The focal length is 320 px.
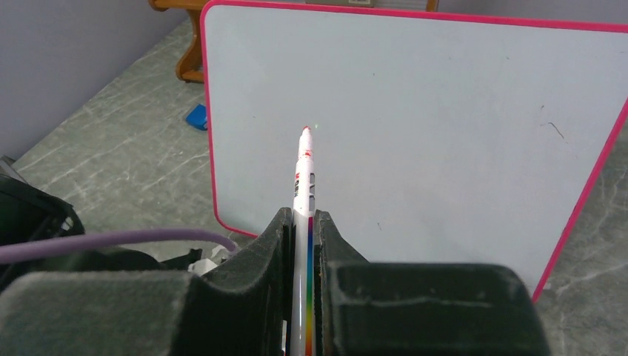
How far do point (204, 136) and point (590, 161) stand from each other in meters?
0.568

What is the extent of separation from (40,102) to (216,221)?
49.6 centimetres

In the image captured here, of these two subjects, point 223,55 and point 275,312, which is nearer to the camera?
point 275,312

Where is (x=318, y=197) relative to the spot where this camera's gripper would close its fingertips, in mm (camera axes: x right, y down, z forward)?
(4, 7, 245)

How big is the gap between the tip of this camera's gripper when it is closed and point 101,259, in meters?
0.159

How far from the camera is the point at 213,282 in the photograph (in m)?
0.073

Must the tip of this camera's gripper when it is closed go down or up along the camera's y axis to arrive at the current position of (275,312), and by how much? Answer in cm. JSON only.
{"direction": "down", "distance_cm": 2.0}

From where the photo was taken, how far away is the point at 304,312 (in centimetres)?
10.7

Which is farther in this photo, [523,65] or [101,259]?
[523,65]

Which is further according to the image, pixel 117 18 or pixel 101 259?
pixel 117 18

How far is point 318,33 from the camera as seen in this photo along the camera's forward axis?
0.321 meters

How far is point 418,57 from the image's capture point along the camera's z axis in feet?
0.995

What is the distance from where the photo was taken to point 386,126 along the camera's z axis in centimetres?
33.6

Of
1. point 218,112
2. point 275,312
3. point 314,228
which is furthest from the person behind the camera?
point 218,112

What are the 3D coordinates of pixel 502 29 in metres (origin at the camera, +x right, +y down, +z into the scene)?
(0.160, -0.129, 0.278)

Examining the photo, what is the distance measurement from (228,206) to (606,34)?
0.439 metres

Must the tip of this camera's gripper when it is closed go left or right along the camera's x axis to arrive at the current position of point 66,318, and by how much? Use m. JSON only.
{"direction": "left", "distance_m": 0.020}

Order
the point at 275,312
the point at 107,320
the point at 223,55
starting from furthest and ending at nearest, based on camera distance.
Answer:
1. the point at 223,55
2. the point at 275,312
3. the point at 107,320

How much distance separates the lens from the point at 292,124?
0.366 m

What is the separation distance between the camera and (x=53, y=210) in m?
0.251

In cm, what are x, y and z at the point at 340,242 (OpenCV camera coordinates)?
(0.7, 2.1, 10.4)

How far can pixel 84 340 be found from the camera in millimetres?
30

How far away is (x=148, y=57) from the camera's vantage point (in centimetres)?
75.8

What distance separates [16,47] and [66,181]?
26.5 cm

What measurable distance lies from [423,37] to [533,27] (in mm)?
90

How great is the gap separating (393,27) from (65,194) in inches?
25.08

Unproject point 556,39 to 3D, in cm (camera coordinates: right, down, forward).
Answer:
(20.1, -11.6, 27.0)
